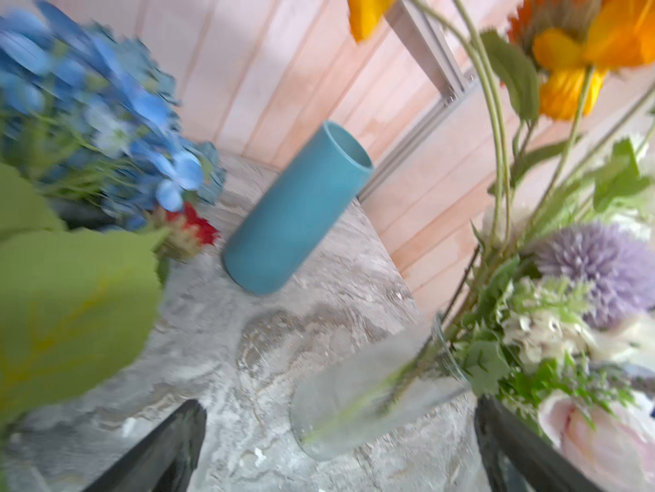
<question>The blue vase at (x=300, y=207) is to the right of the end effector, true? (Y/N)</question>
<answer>N</answer>
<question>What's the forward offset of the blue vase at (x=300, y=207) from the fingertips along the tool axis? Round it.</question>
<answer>22 centimeters</answer>
